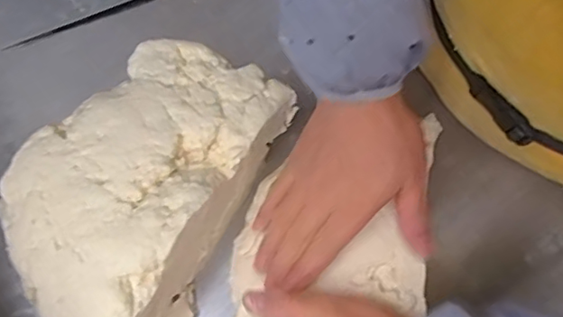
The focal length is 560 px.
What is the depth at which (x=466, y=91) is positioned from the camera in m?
0.461

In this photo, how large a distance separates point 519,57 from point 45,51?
462 mm

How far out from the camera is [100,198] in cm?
42.1

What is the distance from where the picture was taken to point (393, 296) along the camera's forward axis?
17.31 inches

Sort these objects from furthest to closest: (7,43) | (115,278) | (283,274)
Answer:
(7,43) → (283,274) → (115,278)

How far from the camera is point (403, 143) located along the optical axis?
0.428 m

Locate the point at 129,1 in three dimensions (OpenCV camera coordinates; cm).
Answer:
(-16.6, -17.1, 59.2)

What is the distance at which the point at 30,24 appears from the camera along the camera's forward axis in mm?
584

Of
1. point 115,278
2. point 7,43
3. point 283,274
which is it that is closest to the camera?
point 115,278

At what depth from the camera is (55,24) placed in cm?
57.8

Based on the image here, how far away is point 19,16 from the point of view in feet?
1.939

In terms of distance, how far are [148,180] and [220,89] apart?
0.106m

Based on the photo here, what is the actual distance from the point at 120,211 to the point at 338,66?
19.5cm

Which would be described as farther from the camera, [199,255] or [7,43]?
[7,43]

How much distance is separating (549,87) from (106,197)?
0.308 m

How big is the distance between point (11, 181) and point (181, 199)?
5.88 inches

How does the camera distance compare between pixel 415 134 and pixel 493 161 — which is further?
pixel 493 161

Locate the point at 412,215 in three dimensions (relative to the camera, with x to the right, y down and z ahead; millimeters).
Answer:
(96, 42, 424)

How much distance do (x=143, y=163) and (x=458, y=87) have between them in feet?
0.853

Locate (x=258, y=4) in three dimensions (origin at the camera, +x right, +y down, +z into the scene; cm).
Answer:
(-2.6, -16.5, 59.7)

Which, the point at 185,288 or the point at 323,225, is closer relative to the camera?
the point at 323,225

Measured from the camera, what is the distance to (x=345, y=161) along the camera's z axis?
0.432 metres

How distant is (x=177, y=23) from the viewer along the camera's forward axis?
0.597 meters
